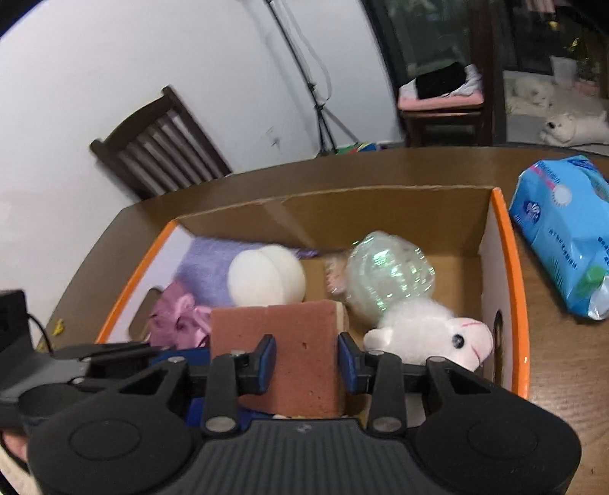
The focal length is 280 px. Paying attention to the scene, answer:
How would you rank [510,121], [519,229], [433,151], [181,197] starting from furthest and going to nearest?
[510,121], [181,197], [433,151], [519,229]

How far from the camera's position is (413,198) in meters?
0.182

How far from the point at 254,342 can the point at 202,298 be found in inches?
5.00

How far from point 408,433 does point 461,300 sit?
0.529 ft

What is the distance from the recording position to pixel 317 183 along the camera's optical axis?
13.75 inches

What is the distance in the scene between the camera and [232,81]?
3.494ft

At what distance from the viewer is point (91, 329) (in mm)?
379

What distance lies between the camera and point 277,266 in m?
0.205

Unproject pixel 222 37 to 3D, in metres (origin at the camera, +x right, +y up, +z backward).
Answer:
(-0.394, 1.129, -0.948)

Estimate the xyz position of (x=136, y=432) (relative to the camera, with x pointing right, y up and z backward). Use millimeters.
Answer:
(-37, -35, -47)

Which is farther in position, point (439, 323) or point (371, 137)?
point (371, 137)

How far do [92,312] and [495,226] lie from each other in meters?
0.585

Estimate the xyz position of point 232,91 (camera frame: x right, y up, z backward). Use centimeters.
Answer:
(-33.7, 84.5, -108.0)

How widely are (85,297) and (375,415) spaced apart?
0.638 m

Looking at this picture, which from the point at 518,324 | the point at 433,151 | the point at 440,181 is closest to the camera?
the point at 518,324

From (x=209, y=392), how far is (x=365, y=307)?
117 mm

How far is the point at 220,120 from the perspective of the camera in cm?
105.2

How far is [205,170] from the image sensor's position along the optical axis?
3.095 feet

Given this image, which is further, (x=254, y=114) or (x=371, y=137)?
(x=371, y=137)

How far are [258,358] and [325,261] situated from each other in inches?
6.35

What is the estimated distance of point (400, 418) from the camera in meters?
0.058

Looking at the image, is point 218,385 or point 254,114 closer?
point 218,385

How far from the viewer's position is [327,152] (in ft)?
5.200
